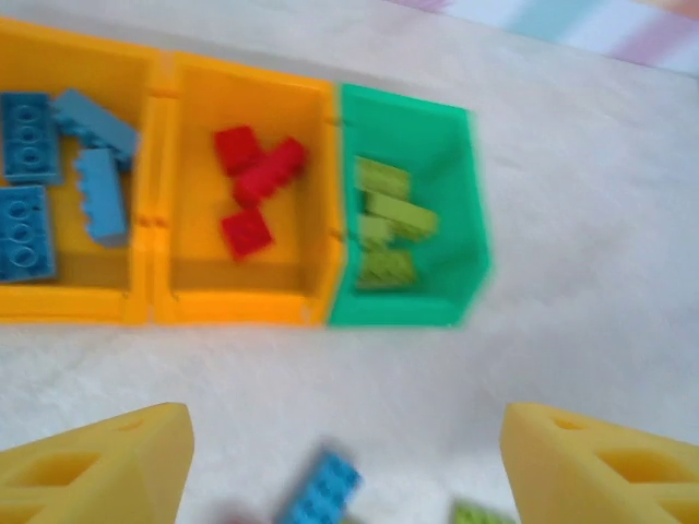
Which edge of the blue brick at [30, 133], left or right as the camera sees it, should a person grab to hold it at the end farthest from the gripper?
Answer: left
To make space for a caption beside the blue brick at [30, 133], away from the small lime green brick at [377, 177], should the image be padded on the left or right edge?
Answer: left
